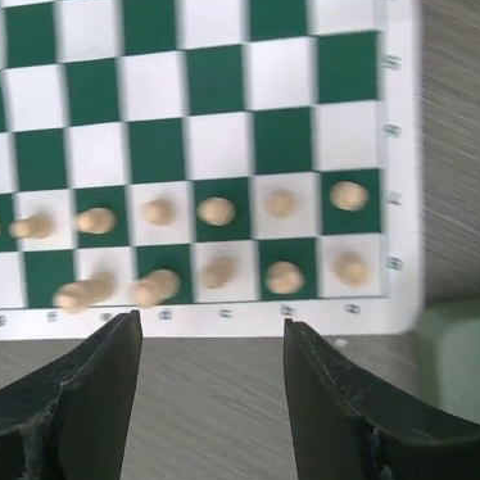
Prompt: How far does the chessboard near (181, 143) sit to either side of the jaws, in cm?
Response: left by 2 cm

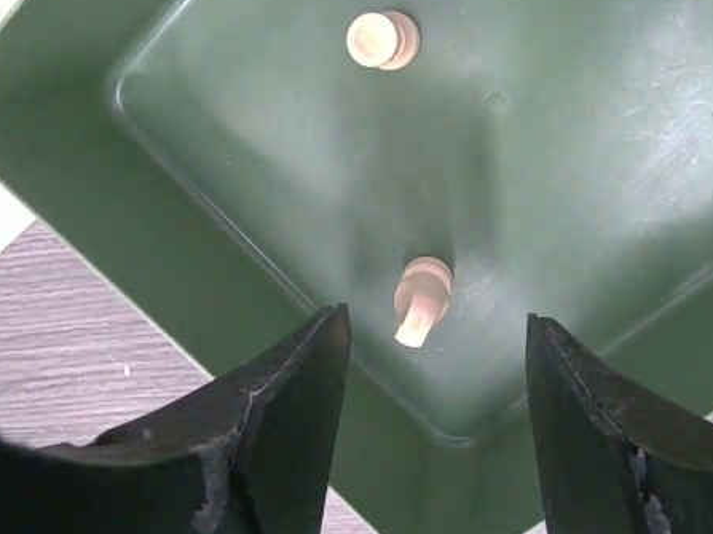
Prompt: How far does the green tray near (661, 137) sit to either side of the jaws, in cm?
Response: right by 7 cm

